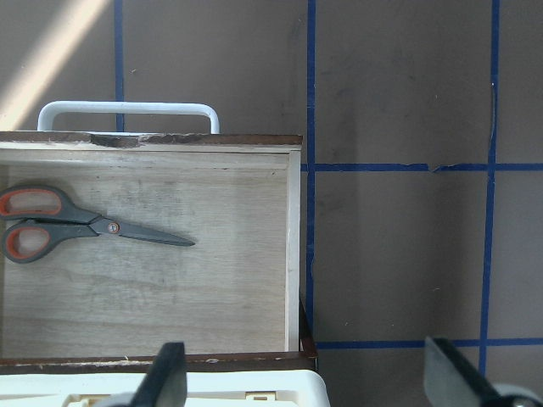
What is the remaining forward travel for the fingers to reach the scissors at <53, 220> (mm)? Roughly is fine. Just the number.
227
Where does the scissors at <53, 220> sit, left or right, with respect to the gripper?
left
